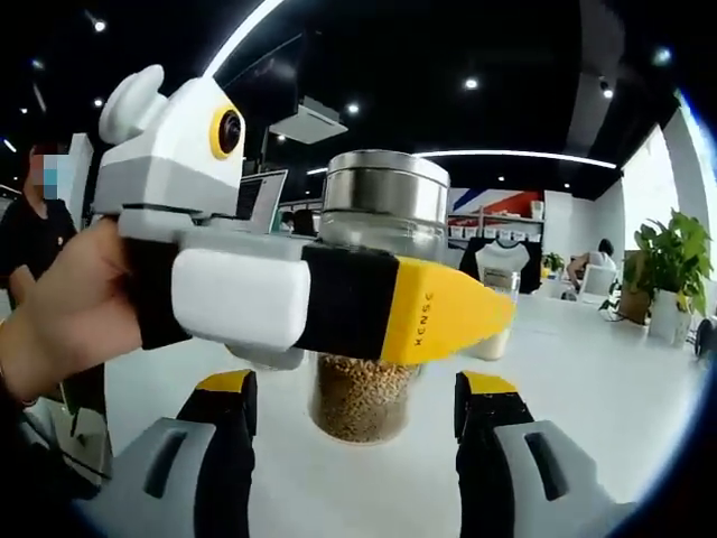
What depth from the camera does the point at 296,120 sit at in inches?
105.06

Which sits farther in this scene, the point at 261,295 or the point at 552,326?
the point at 552,326

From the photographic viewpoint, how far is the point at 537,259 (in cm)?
86.4

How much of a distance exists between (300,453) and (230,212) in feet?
0.51

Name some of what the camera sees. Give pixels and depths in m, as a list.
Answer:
- seasoning bottle (364, 398): 0.083 m

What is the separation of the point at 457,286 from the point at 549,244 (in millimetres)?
5087

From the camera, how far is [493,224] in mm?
4285

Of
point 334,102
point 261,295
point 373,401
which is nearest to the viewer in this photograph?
point 261,295

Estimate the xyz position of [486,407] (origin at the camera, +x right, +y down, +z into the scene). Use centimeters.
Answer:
(5.0, 5.3, 6.8)

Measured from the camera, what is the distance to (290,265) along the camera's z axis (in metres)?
0.05

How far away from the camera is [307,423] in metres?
0.15

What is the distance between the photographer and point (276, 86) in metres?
0.55

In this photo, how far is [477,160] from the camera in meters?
4.02

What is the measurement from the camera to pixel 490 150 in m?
2.87

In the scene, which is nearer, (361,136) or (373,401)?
(373,401)

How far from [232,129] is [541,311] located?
0.79m

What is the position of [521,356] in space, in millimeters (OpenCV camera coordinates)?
(244, 130, 266)

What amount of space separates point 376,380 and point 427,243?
0.05 m
